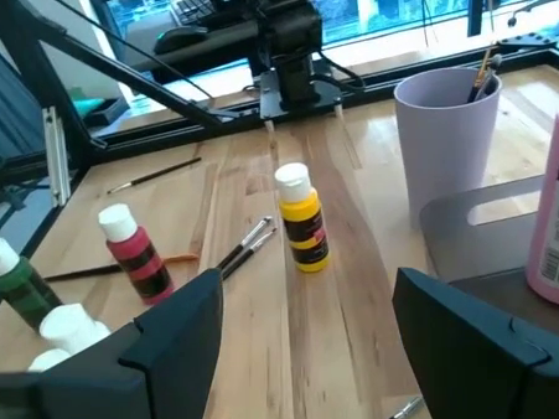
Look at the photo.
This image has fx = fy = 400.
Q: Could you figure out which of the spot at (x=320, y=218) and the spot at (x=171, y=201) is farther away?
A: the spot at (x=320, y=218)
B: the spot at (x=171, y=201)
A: B
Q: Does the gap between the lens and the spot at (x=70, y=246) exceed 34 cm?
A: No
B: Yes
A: B
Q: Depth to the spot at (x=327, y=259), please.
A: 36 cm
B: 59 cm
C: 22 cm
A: A
